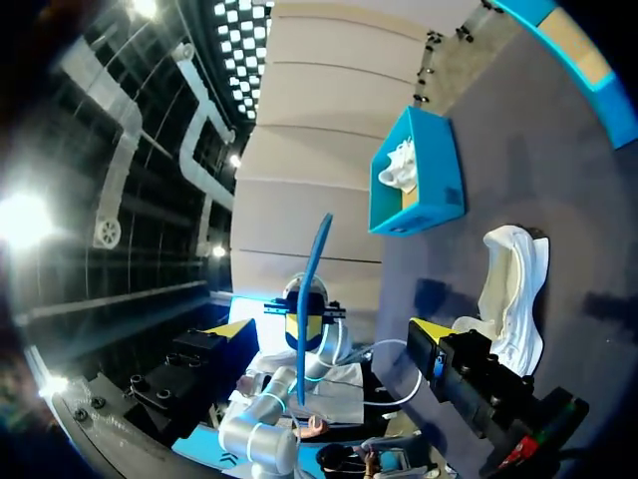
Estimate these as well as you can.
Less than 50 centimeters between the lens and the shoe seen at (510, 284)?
Yep
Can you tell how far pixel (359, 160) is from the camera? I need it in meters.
The depth is 2.015 meters.
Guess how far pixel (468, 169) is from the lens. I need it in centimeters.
41.7 centimeters.
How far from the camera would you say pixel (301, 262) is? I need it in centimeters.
197.7 centimeters from the camera.
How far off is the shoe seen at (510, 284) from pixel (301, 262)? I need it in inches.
71.9 inches or so.
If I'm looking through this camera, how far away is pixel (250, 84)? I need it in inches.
The camera is 141.4 inches from pixel (250, 84).
